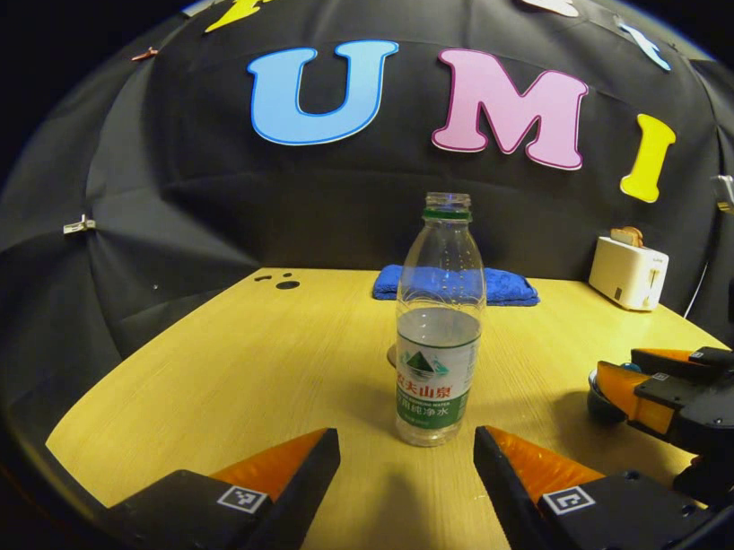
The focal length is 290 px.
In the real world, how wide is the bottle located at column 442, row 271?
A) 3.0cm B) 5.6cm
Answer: B
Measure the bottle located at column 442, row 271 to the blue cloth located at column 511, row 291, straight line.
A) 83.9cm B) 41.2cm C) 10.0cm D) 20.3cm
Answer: B
